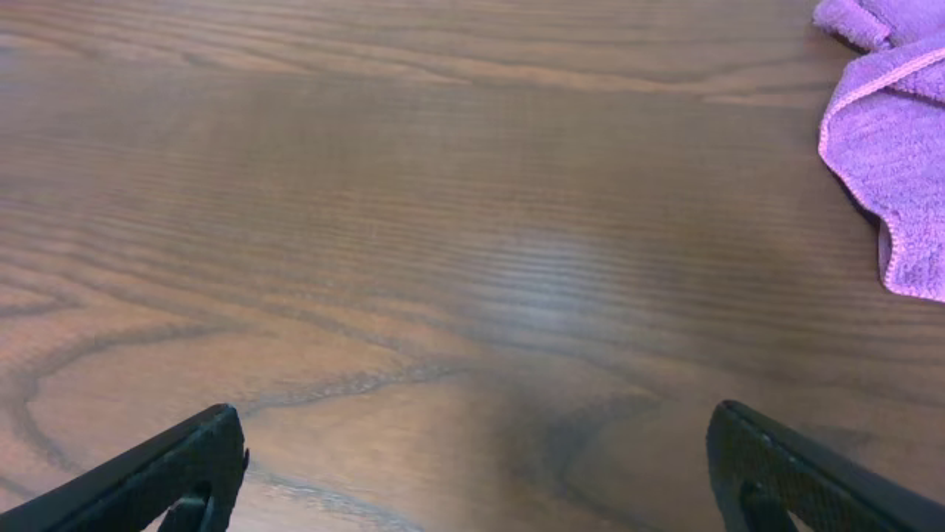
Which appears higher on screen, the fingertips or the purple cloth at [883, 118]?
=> The purple cloth at [883, 118]
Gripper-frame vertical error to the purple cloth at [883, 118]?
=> Up by 3.8 centimetres
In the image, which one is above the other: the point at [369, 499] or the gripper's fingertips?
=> The gripper's fingertips
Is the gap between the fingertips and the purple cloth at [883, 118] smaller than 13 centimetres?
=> No
